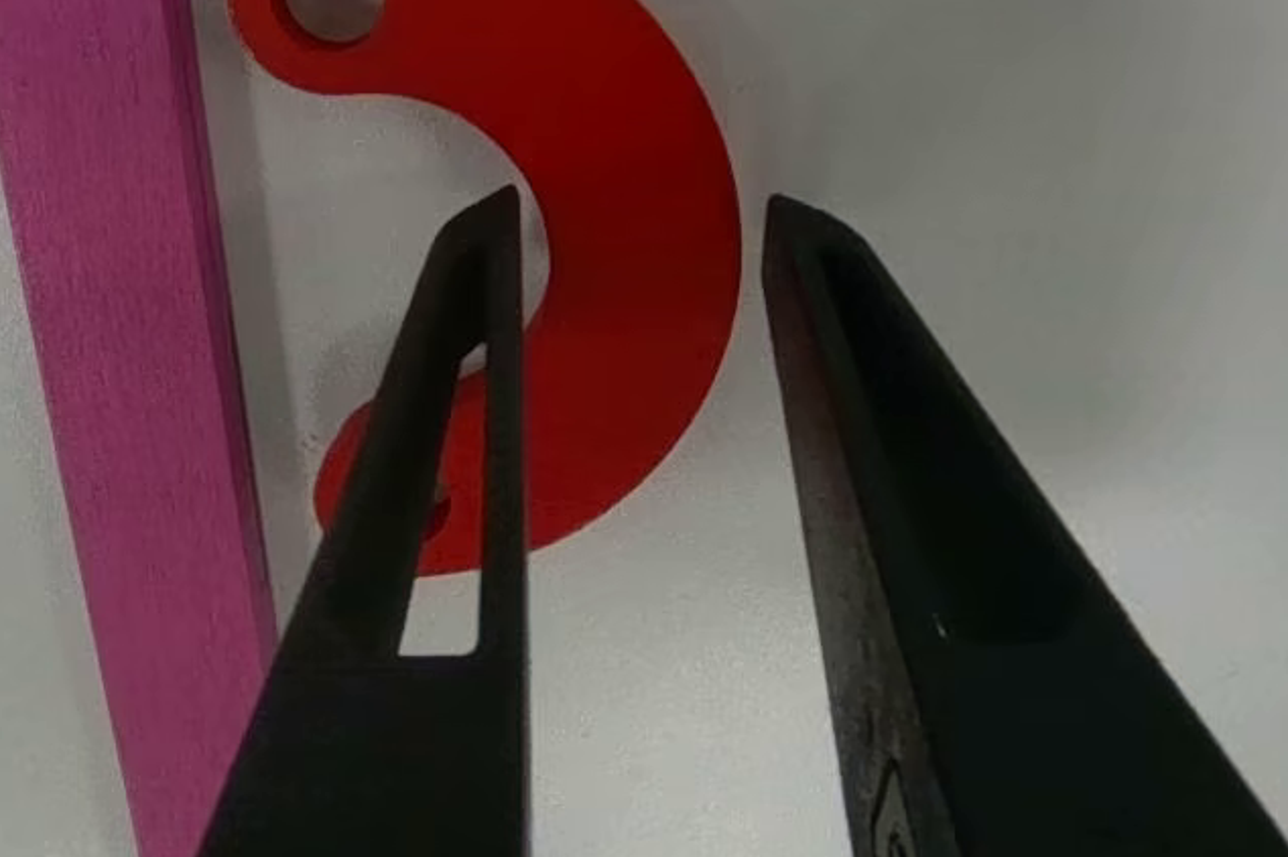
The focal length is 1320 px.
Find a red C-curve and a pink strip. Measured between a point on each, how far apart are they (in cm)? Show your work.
Red C-curve: pixel (514, 37), depth: about 11.7 cm
Pink strip: pixel (82, 17), depth: about 11.9 cm
Gap across the image: about 4.0 cm
Depth gap = 11.9 - 11.7 = 0.2 cm
Distance = sqrt(gap across the image^2 + depth gap^2) = sqrt(4.0^2 + 0.2^2) = 4.0 cm
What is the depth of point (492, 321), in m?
0.111
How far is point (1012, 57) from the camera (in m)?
0.123
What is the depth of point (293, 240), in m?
0.131
